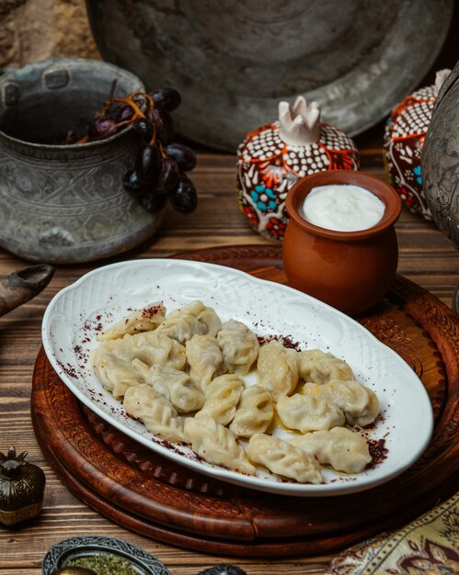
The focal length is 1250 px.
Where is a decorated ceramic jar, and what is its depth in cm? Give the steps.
Pixel: (409, 143)
Edges: (407, 208), (437, 72)
Apparent size = √((437 − 407)² + (208 − 72)²) = 139 px
Physical size ≈ 13.1 cm
Depth = focal length × physical size / apparent size = 1250 × 13.1 / 139 = 117.8 cm
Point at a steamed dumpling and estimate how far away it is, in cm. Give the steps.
Pixel: (336, 448)
Edges: (289, 439), (371, 457)
Apparent size = √((371 − 289)² + (457 − 439)²) = 84 px
Physical size ≈ 5.8 cm
Depth = focal length × physical size / apparent size = 1250 × 5.8 / 84 = 86.3 cm
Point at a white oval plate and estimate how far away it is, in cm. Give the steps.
Pixel: (263, 320)
Edges: (53, 298), (431, 419)
Apparent size = √((431 − 53)² + (419 − 298)²) = 397 px
Physical size ≈ 31.2 cm
Depth = focal length × physical size / apparent size = 1250 × 31.2 / 397 = 98.2 cm
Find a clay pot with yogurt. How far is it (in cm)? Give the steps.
Pixel: (347, 245)
Edges: (339, 170), (345, 311)
Apparent size = √((345 − 339)² + (311 − 170)²) = 141 px
Physical size ≈ 11.4 cm
Depth = focal length × physical size / apparent size = 1250 × 11.4 / 141 = 101.1 cm
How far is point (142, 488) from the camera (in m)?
0.876
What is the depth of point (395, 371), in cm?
93.7
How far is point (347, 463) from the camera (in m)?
0.861
